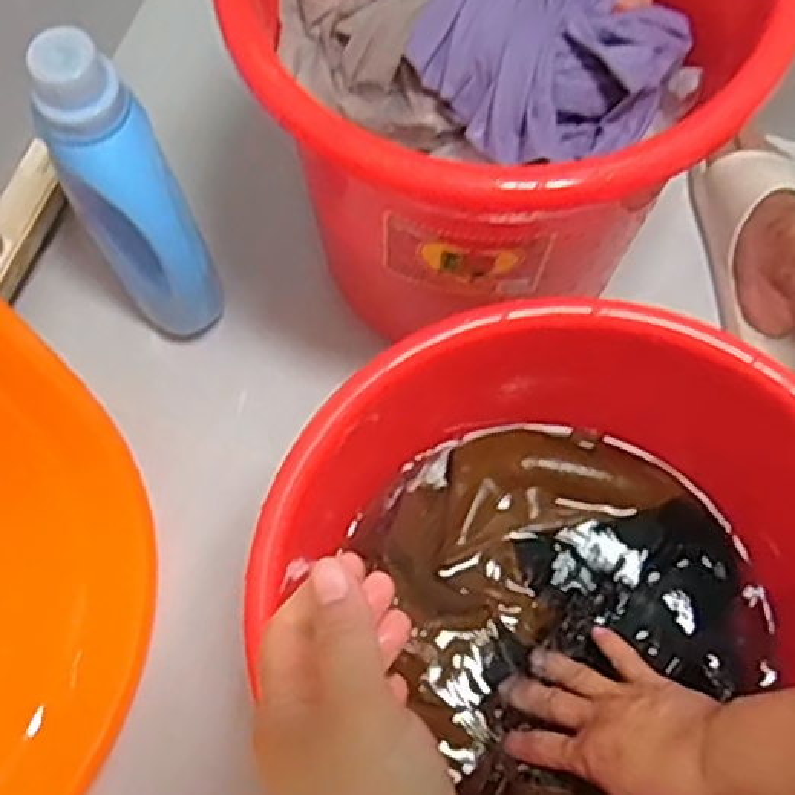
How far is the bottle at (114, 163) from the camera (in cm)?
72.6
